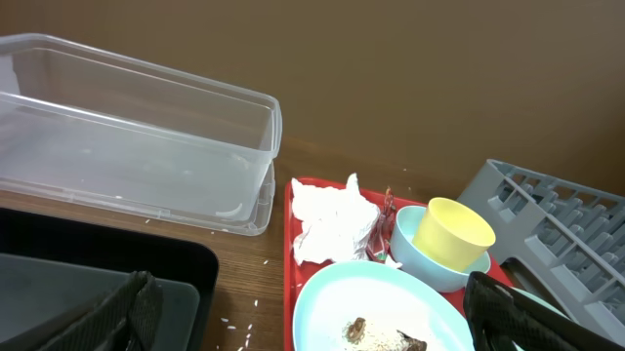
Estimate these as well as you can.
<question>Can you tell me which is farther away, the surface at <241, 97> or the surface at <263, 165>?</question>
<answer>the surface at <241, 97></answer>
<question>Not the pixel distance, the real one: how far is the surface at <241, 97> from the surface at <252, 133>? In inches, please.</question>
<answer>roughly 2.2 inches</answer>
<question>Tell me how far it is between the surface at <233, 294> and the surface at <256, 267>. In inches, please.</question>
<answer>roughly 1.6 inches</answer>
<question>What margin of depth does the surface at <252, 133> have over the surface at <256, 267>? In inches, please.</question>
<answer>roughly 6.2 inches</answer>
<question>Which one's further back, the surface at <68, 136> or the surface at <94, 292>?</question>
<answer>the surface at <68, 136></answer>
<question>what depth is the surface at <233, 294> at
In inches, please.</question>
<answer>roughly 11.2 inches</answer>
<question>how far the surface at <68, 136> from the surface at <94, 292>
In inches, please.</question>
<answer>roughly 5.6 inches</answer>
